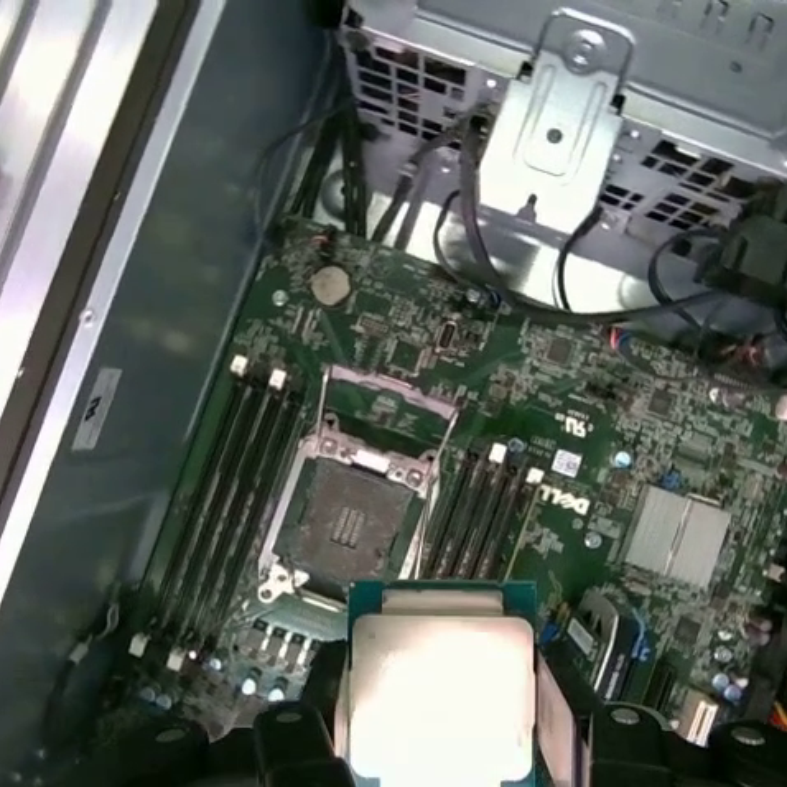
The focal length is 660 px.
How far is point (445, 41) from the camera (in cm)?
26.3
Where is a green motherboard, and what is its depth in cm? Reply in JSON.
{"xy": [399, 427], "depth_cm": 33.8}
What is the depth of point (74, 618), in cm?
27.9
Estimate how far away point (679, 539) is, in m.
0.327
